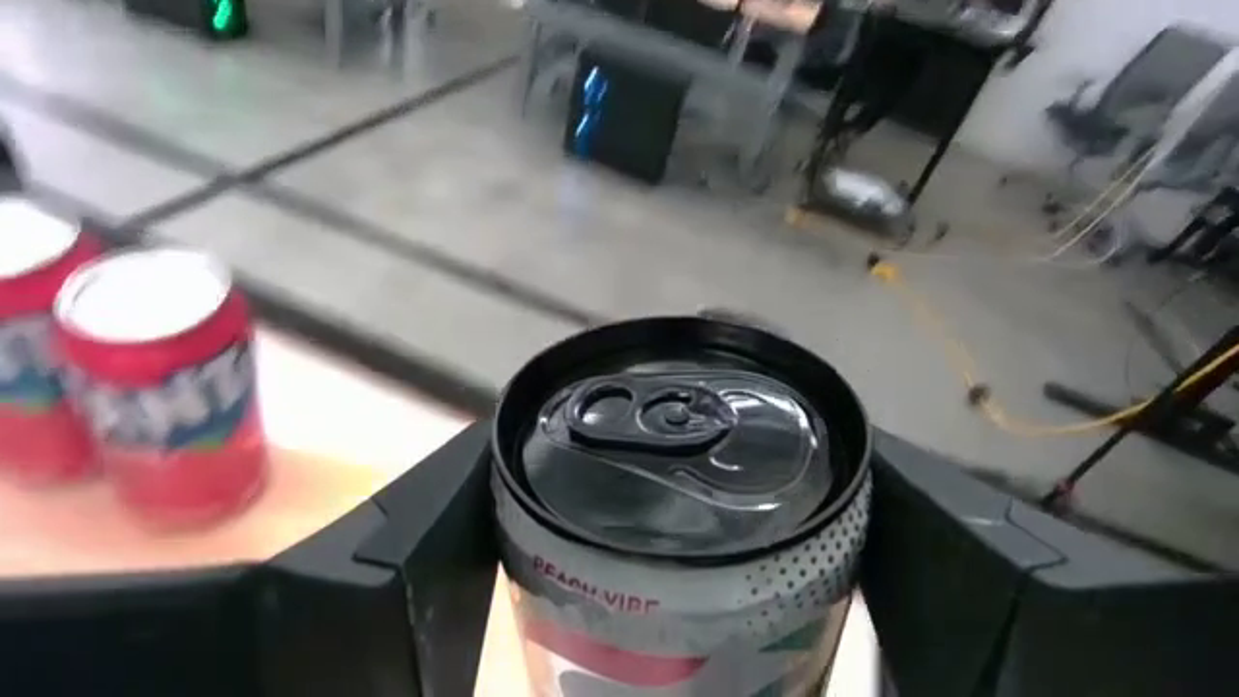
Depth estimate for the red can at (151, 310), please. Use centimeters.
24.6
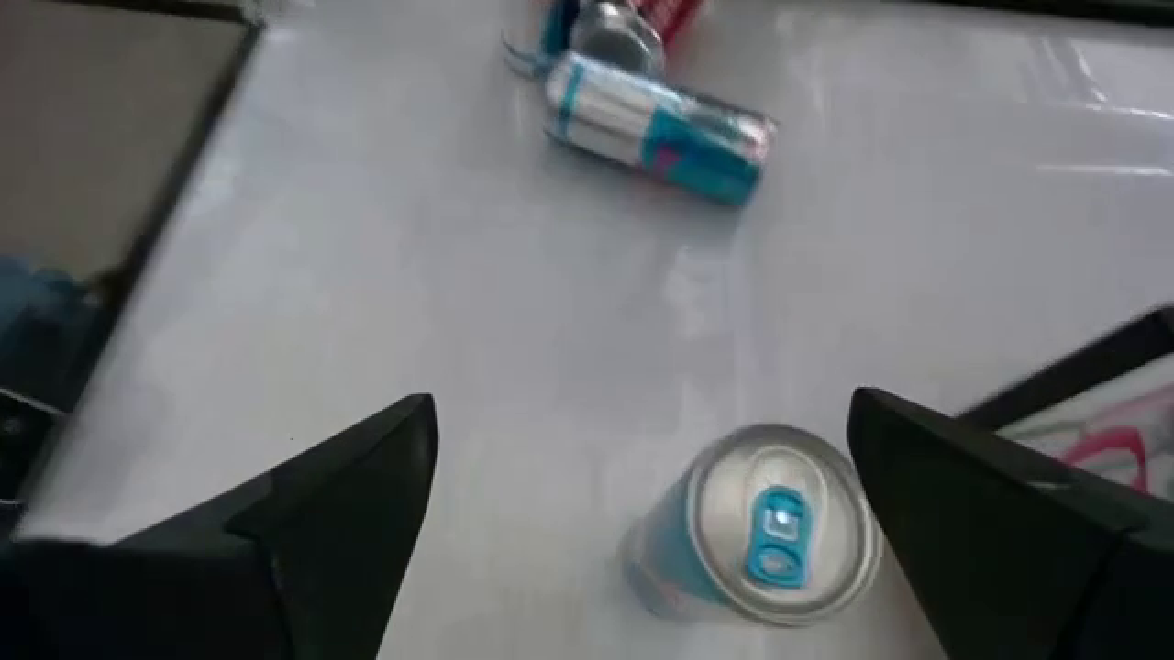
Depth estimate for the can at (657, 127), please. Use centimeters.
33.1
